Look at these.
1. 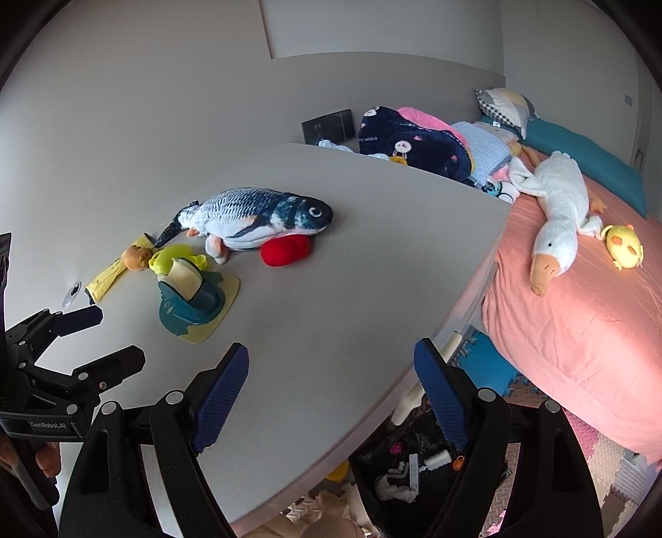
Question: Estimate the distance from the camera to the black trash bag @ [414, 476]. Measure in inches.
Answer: As far as I can tell, the black trash bag @ [414, 476] is 22.6 in from the camera.

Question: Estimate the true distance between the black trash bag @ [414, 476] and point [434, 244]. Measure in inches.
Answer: Going straight from the black trash bag @ [414, 476] to point [434, 244] covers 29.2 in.

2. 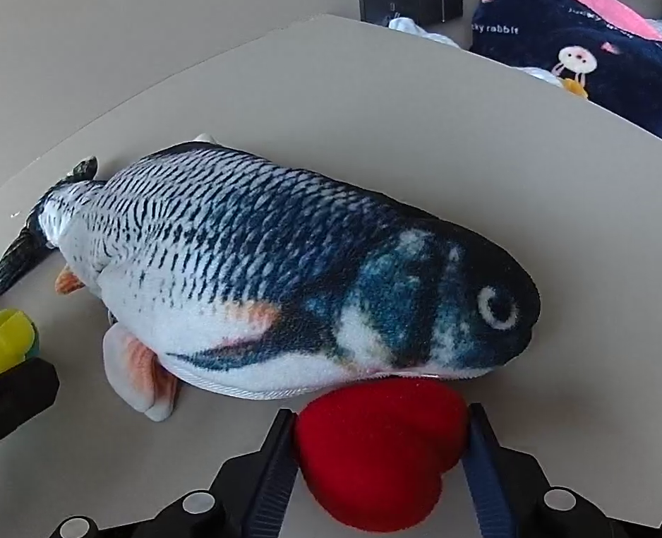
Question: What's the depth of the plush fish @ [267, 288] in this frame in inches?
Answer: The camera is separated from the plush fish @ [267, 288] by 4.4 in.

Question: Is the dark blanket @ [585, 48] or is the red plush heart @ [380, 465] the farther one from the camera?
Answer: Of the dark blanket @ [585, 48] and the red plush heart @ [380, 465], the more remote from the camera is the dark blanket.

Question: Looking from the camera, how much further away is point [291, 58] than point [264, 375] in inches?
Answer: The camera's distance to point [291, 58] is greater than its distance to point [264, 375] by 8.3 in.

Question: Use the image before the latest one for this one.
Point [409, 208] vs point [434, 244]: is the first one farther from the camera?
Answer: yes

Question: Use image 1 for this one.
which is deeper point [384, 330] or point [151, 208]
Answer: Between point [384, 330] and point [151, 208], the greater distance from the camera belongs to point [151, 208].

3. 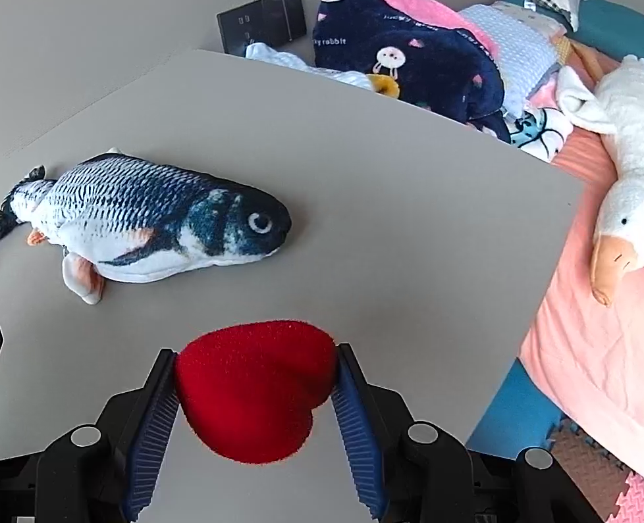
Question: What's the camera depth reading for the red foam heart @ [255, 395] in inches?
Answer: The distance from the camera to the red foam heart @ [255, 395] is 3.7 in.

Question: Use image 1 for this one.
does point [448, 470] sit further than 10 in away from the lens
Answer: yes

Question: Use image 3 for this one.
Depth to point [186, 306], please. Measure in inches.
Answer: From the lens, point [186, 306] is about 8.6 in away.

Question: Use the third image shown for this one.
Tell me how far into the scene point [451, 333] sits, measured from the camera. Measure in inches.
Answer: The z-distance from the camera to point [451, 333] is 8.0 in.

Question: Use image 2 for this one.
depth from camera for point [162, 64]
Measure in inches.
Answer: Point [162, 64] has a depth from the camera of 13.1 in.

